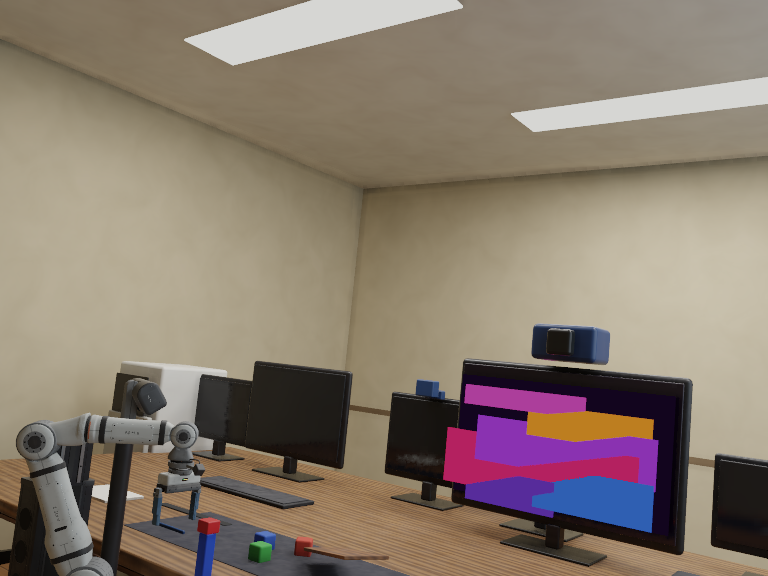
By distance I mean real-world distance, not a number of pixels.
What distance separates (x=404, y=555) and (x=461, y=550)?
259 mm

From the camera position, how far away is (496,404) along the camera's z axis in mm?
2867

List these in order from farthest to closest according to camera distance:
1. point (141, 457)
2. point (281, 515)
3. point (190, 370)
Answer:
1. point (190, 370)
2. point (141, 457)
3. point (281, 515)

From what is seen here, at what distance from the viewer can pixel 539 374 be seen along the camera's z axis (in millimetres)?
2816

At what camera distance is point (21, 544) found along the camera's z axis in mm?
1928

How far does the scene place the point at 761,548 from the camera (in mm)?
2533

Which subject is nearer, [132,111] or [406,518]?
[406,518]

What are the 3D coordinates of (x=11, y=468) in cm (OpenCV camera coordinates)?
(-172.3, 83.5, 324.2)

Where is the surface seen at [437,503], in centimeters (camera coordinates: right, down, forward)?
(25.6, 103.0, 334.8)

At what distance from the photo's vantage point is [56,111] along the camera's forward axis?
449.7 centimetres

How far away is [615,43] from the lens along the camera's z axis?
3512 millimetres

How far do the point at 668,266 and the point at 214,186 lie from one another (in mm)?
3532

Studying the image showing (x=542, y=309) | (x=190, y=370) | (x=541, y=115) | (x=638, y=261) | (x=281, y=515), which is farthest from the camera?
(x=542, y=309)

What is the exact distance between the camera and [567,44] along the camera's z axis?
3.573 metres

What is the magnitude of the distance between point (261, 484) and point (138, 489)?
24.13 inches

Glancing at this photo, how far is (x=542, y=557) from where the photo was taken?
8.516 ft

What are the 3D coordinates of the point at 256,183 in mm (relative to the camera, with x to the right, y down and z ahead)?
(-1073, -880, 5898)

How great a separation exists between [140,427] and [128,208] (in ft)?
11.075

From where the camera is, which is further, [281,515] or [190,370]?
[190,370]

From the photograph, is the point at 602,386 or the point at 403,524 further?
the point at 403,524

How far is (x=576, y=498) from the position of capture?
262.2cm

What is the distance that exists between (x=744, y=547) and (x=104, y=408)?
12.927ft

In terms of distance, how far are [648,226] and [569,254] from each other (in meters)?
0.646
